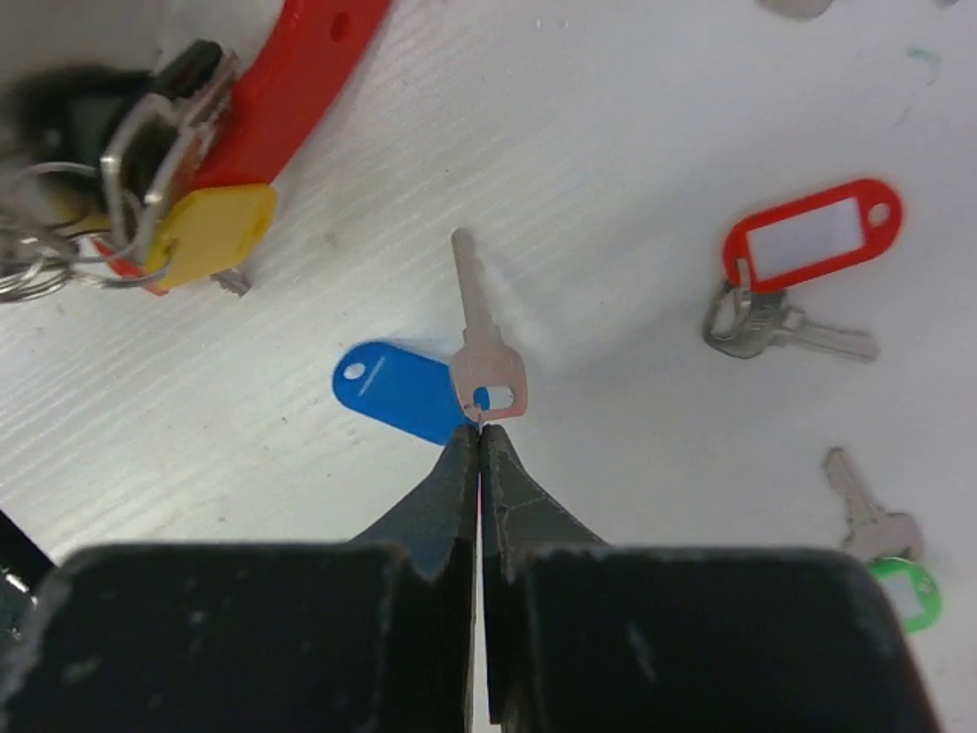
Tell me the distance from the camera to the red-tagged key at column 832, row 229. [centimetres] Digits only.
16.0
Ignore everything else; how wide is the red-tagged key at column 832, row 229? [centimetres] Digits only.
2.2
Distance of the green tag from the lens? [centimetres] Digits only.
19.1
